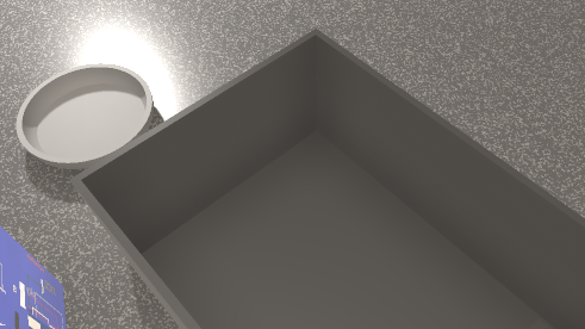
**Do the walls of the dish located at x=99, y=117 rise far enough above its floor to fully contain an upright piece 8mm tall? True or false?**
True.

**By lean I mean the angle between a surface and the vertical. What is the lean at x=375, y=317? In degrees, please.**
90°.

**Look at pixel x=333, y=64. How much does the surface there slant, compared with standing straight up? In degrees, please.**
0°.

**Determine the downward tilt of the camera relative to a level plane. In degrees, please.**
53°.

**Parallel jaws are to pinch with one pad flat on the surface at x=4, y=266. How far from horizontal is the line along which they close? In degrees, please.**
0°.

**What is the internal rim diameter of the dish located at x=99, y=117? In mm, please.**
87mm.

